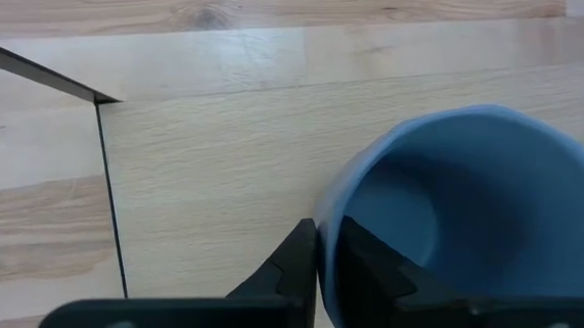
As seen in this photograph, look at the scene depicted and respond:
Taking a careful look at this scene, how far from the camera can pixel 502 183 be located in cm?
11.4

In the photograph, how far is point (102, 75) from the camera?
8.11 inches

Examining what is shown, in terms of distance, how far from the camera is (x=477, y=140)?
0.340 ft

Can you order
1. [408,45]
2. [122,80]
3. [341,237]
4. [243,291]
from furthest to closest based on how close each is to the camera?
1. [408,45]
2. [122,80]
3. [341,237]
4. [243,291]

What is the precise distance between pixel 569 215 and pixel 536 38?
21.1 cm

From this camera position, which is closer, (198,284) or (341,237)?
(341,237)

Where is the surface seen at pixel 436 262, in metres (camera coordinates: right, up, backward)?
(0.063, -0.043, -0.142)

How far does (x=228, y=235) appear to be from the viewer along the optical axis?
220mm

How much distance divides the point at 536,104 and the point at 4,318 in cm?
39.4

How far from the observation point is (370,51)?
230 millimetres

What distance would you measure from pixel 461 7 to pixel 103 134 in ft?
0.849

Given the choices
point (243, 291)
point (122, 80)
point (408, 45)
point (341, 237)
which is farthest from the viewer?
point (408, 45)

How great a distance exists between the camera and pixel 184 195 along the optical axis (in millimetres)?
215

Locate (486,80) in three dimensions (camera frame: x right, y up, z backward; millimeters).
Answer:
(143, 62, -243)

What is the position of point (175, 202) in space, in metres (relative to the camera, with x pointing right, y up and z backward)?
(-0.076, -0.025, -0.214)

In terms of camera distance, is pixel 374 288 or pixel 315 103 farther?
pixel 315 103

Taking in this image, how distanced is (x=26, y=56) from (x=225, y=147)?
0.424 ft

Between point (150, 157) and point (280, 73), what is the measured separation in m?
0.101

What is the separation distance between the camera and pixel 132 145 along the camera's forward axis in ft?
0.689

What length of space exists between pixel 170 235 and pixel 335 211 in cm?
16.1

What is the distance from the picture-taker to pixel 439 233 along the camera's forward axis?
14.5 centimetres

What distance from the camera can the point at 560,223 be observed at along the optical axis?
100 millimetres

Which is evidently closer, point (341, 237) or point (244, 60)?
point (341, 237)
